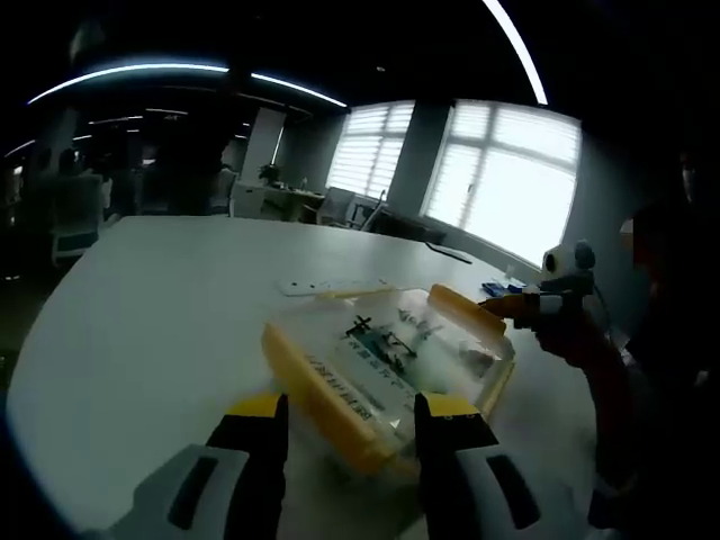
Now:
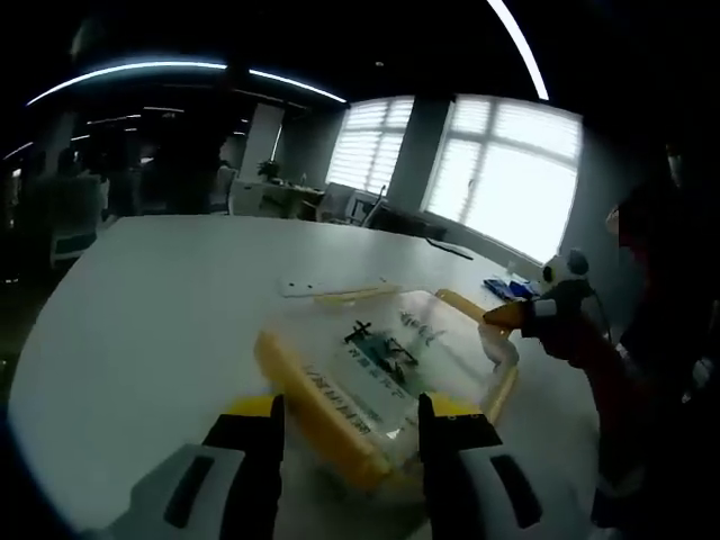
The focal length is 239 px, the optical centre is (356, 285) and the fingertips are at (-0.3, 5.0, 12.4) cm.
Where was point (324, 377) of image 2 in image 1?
[326, 366]
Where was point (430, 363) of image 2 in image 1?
[428, 357]
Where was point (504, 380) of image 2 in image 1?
[500, 375]
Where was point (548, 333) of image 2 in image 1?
[546, 329]
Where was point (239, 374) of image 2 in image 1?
[240, 369]
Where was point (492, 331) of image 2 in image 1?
[488, 329]
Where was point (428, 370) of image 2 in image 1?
[425, 363]
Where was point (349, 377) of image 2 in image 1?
[350, 367]
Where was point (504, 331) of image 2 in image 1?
[502, 327]
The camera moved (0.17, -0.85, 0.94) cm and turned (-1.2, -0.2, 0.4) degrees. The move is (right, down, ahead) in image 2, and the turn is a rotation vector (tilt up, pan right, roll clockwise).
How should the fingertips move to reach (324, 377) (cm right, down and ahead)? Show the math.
Same point in image 1: (326, 366)
Lens distortion: too large to triangulate
Depth ≈ 12.7 cm
Right of the camera ≈ -1.8 cm
Down from the camera ≈ 5.2 cm
Offset = (right, down, depth) − fingertips = (-1.8, 5.2, 12.7) − (-0.3, 5.0, 12.4) = (-1.5, 0.2, 0.3) cm
Between the fingers? yes
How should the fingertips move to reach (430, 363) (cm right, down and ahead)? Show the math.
Same point in image 1: (428, 357)
Lens distortion: too large to triangulate
Depth ≈ 16.6 cm
Right of the camera ≈ 5.5 cm
Down from the camera ≈ 5.9 cm
Offset = (right, down, depth) − fingertips = (5.5, 5.9, 16.6) − (-0.3, 5.0, 12.4) = (5.8, 0.9, 4.2) cm
Between the fingers? no
